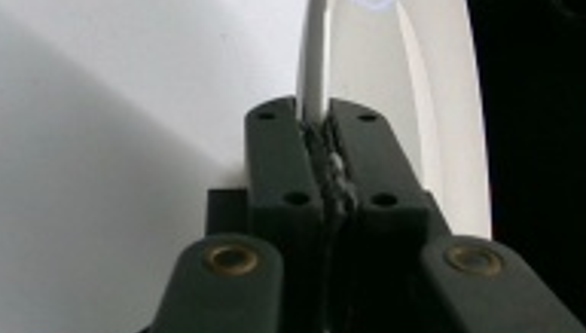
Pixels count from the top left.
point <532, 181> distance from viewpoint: 146 centimeters.
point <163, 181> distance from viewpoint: 24 centimeters.
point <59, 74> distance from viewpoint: 21 centimeters.
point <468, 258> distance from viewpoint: 8 centimeters.
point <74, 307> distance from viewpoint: 18 centimeters.
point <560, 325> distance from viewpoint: 6 centimeters.
